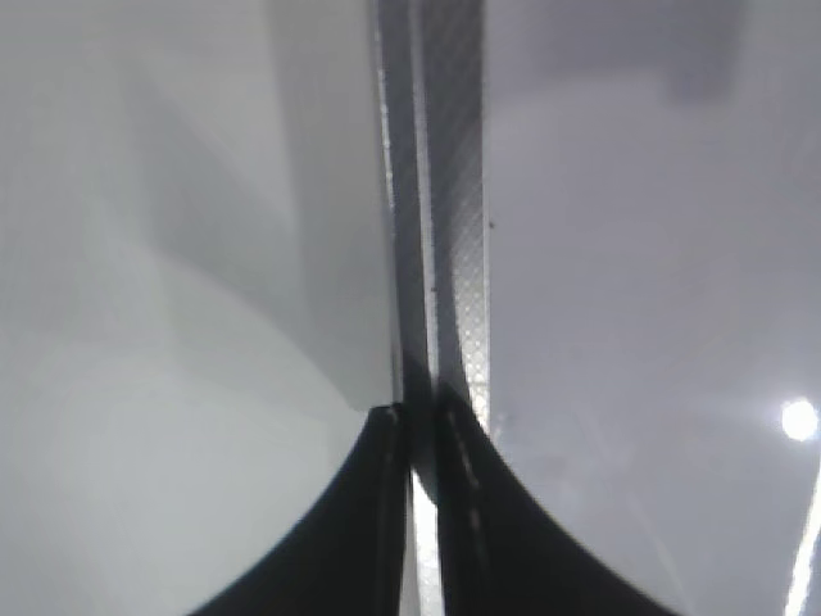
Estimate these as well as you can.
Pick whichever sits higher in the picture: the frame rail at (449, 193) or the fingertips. the frame rail at (449, 193)
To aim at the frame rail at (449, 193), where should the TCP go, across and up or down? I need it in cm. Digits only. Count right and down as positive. (0.5, -4.9)
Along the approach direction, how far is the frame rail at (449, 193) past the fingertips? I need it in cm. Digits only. 2.2
